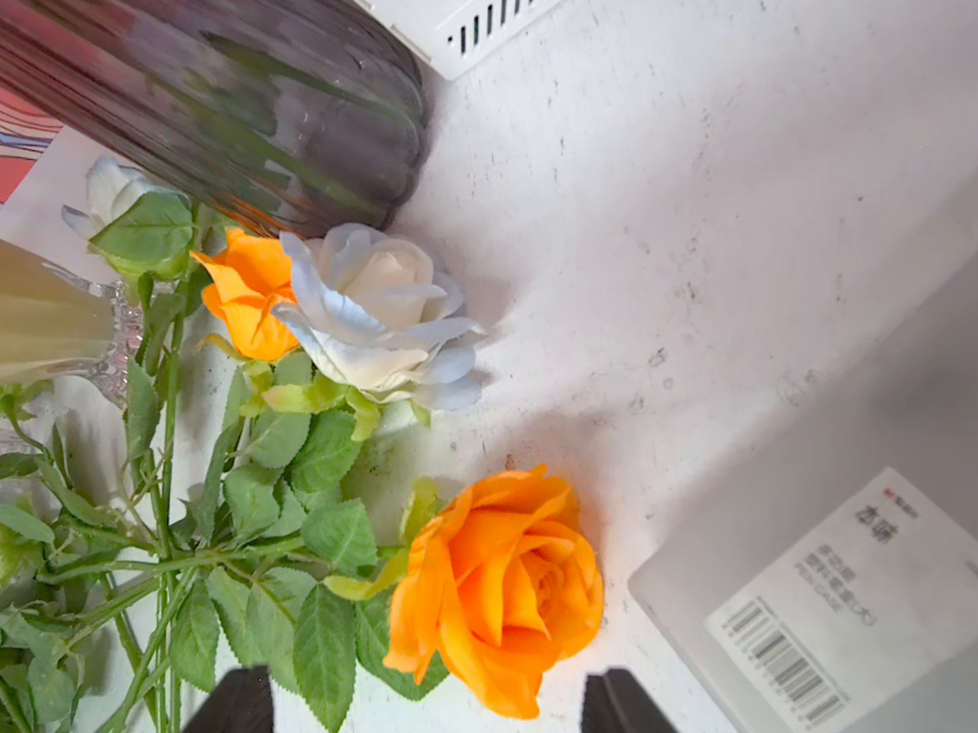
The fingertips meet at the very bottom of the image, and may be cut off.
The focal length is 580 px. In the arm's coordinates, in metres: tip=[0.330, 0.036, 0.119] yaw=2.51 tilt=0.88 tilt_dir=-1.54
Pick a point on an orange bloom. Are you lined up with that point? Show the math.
Orange bloom: at (496, 598)
Going straight down, the gripper lands at: (650, 603)
Offset right in the picture ≈ -0.029 m
Offset up in the picture ≈ 0.004 m
Picture right, in the arm's axes = (cos(yaw), sin(yaw)) = (cos(2.51), sin(2.51)) = (-0.807, 0.590)
Picture up, in the arm's axes = (-sin(yaw), cos(yaw)) = (-0.590, -0.807)
Move = offset right × picture right + offset up × picture up = -0.029 × (-0.807, 0.590) + 0.004 × (-0.590, -0.807) = (0.021, -0.020) m
Target = tip + move = (0.330, 0.036) + (0.021, -0.020) = (0.351, 0.016) m
Length of the move = √(0.021² + (-0.020)²) = 0.029 m
Lined up (within 0.02 m)? 0.029 ≥ 0.02, so no
